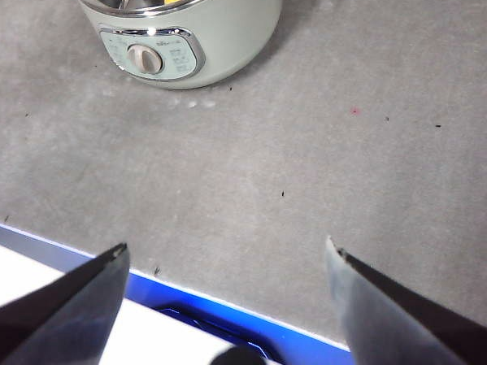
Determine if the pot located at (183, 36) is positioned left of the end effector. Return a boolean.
true
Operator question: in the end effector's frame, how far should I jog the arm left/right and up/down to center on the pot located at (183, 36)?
left by 2.1 inches, up by 2.9 inches
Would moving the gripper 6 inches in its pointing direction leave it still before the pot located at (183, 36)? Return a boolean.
true
